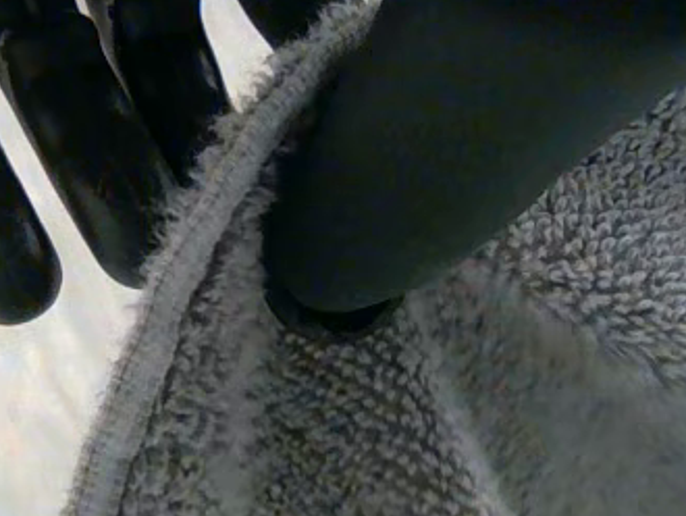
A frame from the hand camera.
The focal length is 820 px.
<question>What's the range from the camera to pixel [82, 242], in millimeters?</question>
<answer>Depth: 638 millimeters.</answer>
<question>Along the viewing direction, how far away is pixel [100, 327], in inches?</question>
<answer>25.7 inches, roughly.</answer>
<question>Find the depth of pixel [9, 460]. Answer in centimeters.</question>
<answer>Pixel [9, 460] sits about 61.7 centimeters away.</answer>
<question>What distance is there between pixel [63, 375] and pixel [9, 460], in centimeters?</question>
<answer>About 8.0 centimeters, straight-line.</answer>
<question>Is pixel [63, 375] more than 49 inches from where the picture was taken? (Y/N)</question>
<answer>N</answer>
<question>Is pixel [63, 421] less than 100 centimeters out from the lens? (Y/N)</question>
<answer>Y</answer>
